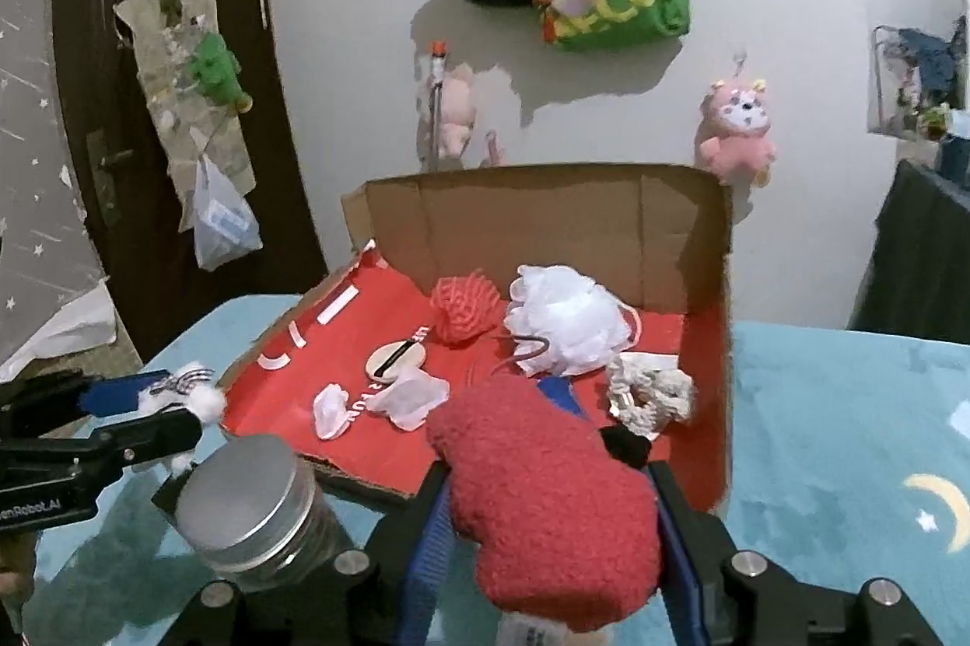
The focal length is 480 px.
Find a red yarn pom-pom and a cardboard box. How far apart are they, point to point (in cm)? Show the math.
Red yarn pom-pom: pixel (467, 305), depth: about 38.0 cm
Cardboard box: pixel (644, 228), depth: about 38.3 cm
Difference across the image: about 16.0 cm
Depth difference = 38.3 - 38.0 = 0.3 cm
Total distance = sqrt(difference across the image^2 + depth difference^2) = sqrt(16.0^2 + 0.3^2) = 16.0 cm
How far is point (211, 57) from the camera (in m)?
0.865
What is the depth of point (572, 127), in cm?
110.8
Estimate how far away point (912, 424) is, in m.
0.277
